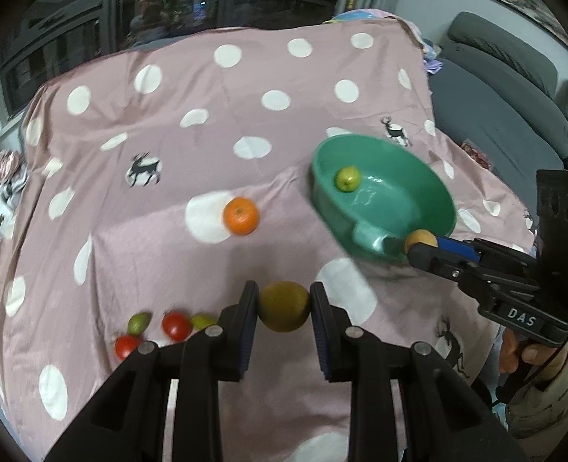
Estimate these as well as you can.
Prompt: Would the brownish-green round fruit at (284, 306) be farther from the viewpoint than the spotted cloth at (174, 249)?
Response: no

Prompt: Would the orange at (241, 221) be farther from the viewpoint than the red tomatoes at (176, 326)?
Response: yes

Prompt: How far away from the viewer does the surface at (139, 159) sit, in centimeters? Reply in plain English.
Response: The estimated depth of the surface at (139, 159) from the camera is 34.9 cm.

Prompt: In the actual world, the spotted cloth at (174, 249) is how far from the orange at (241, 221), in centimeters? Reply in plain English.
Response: Measured point to point, the spotted cloth at (174, 249) and the orange at (241, 221) are 9.0 cm apart.

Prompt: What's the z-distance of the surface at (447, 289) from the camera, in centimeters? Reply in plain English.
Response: Seen from the camera, the surface at (447, 289) lies at a depth of 24.4 cm.

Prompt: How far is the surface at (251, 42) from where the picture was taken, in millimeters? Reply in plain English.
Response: In camera coordinates, the surface at (251, 42) has a depth of 443 mm.

